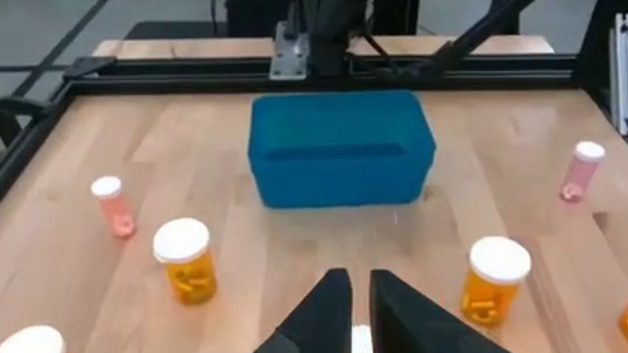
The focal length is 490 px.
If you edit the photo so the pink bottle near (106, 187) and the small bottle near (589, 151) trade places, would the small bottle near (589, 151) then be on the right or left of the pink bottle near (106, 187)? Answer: Left.
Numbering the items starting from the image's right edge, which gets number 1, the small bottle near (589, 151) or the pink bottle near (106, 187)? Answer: The small bottle.
